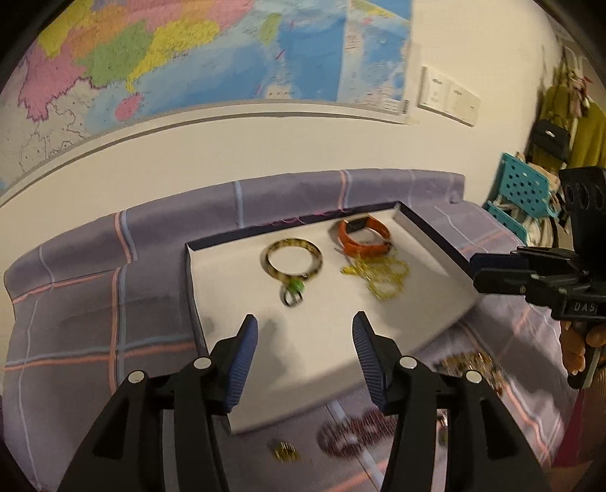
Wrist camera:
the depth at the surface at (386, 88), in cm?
28.3 cm.
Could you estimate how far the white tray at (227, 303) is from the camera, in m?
0.208 m.
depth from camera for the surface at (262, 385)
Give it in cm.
15.8 cm.
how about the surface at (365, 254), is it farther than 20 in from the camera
Nope.
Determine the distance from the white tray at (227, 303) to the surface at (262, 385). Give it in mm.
85 mm.
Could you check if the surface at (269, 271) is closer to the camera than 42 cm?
Yep.
